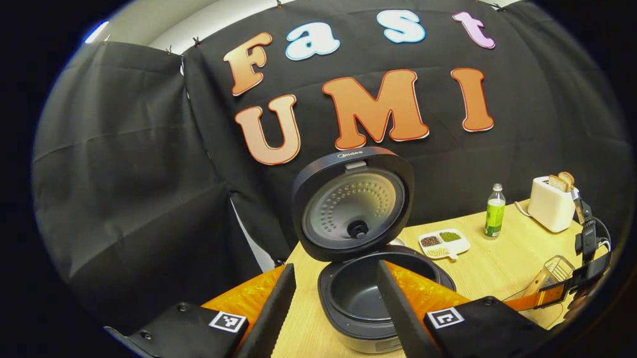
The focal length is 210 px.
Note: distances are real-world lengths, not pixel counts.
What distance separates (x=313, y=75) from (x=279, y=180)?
1.814ft

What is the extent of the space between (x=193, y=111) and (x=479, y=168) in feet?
4.640

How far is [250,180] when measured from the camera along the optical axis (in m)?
1.031

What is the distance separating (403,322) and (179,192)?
0.921 meters

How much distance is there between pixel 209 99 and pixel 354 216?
0.999m

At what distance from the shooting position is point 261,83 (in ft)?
2.580

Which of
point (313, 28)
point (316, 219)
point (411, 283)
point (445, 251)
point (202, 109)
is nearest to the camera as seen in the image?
point (411, 283)

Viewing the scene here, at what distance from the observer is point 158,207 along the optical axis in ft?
1.955

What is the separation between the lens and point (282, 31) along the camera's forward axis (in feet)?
2.233

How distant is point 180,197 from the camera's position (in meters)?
0.728

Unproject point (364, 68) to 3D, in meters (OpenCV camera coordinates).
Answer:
(0.170, -0.480, 0.644)

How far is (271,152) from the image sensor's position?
0.882m

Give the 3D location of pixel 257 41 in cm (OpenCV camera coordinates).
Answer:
(-30.3, -74.9, 72.4)

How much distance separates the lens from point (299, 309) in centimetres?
44.4

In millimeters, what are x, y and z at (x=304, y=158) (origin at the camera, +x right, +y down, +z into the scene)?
(-60, -100, 844)

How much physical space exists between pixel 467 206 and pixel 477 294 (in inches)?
20.27

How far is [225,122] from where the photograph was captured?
933 mm

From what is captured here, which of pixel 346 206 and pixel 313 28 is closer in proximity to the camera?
pixel 346 206

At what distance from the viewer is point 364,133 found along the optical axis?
72.5cm

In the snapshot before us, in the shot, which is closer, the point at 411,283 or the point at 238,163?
the point at 411,283

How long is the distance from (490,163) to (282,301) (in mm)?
900

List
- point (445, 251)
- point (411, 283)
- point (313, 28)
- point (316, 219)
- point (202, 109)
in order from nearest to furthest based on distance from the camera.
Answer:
point (411, 283)
point (316, 219)
point (445, 251)
point (313, 28)
point (202, 109)

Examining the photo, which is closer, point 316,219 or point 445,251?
point 316,219
